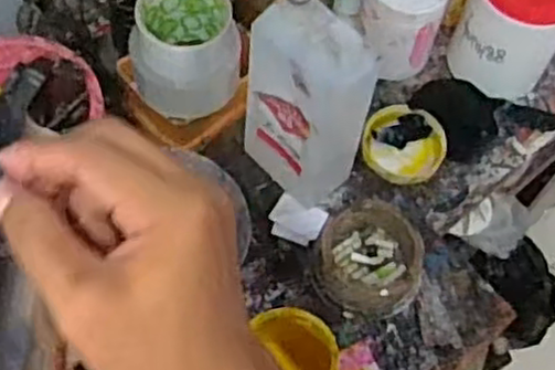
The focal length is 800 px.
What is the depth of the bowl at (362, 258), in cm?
73.2
